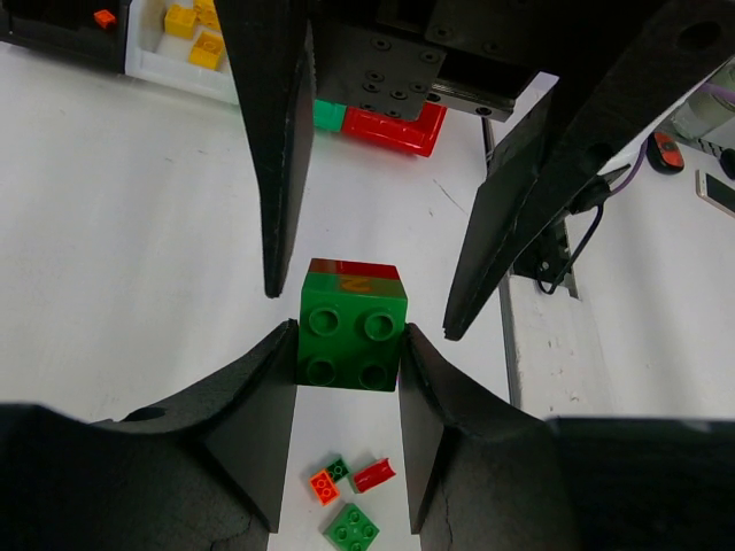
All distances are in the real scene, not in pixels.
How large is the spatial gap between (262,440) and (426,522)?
0.122 ft

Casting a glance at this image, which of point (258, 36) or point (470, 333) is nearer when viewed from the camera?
point (258, 36)

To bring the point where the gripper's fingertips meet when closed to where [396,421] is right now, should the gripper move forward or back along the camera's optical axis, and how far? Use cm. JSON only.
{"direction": "forward", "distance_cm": 28.3}

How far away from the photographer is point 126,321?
0.39 meters

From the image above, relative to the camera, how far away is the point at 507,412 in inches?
3.03

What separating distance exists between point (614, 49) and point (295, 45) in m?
0.07

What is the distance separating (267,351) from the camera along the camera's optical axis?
0.11 meters

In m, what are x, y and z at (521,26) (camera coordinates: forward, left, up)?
(0.113, -0.039, 0.064)

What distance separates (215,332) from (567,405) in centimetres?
38.8

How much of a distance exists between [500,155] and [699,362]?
0.64 m

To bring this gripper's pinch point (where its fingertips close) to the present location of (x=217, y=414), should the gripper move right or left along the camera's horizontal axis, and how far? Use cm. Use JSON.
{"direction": "left", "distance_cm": 1.8}

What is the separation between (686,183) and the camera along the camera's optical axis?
81.8 cm

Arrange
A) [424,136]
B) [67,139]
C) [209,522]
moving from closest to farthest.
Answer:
[209,522]
[67,139]
[424,136]

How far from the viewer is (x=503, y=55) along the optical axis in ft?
0.41

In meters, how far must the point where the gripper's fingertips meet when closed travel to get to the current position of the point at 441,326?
0.36

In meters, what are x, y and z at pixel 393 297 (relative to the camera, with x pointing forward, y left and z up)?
(0.132, -0.008, -0.006)

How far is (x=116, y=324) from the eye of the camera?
1.270 feet

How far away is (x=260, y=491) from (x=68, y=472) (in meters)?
0.06

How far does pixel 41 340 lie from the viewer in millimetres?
362

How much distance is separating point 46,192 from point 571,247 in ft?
2.08

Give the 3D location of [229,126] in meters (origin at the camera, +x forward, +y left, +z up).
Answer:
(0.524, 0.160, 0.178)

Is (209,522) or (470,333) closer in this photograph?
(209,522)

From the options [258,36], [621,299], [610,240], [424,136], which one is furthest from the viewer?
[610,240]

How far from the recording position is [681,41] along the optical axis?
0.292ft

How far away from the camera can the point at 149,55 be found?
47.6 centimetres

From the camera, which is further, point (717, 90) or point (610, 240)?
point (717, 90)

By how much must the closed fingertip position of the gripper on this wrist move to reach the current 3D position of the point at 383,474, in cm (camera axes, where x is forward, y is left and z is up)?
(23.2, -2.0, -14.9)
